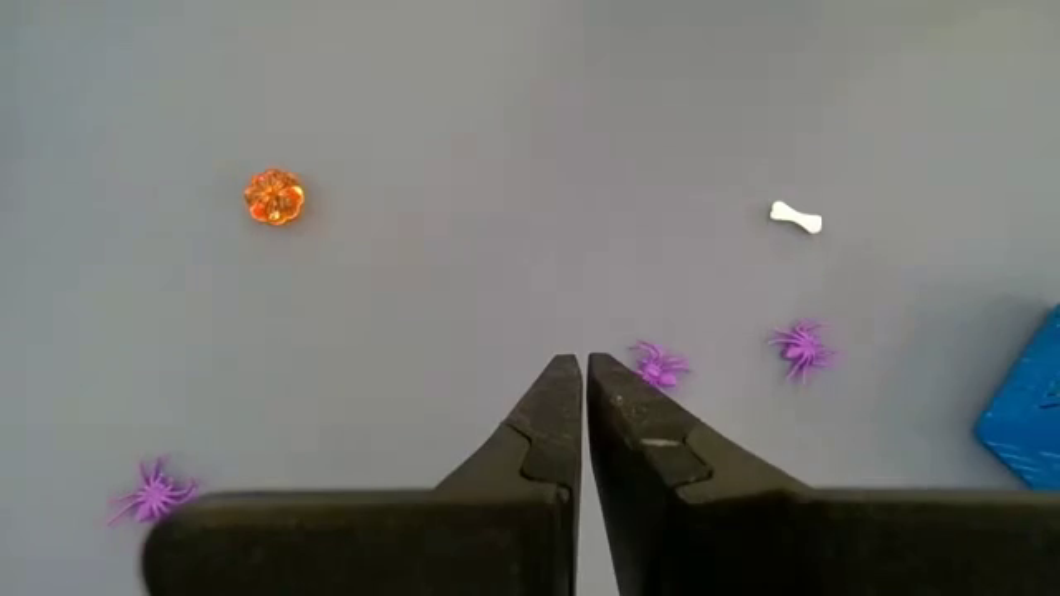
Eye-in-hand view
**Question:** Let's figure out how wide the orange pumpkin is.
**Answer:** 1.0 inches

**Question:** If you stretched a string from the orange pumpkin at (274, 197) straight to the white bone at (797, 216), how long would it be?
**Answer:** 9.5 inches

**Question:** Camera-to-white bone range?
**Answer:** 10.2 inches

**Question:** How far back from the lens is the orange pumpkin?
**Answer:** 9.0 inches

